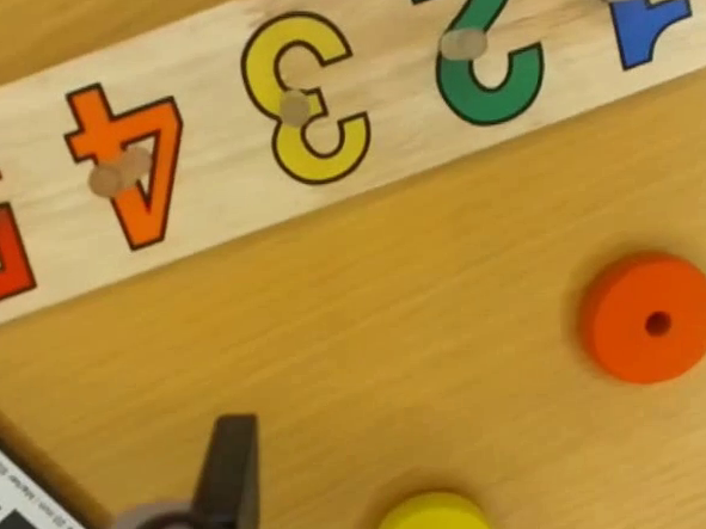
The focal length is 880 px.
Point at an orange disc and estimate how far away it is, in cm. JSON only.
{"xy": [648, 325], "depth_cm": 24.4}
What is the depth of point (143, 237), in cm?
22.1
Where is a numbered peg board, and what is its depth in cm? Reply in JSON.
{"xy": [330, 36], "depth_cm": 21.0}
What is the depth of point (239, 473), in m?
0.132
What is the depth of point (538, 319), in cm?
24.8
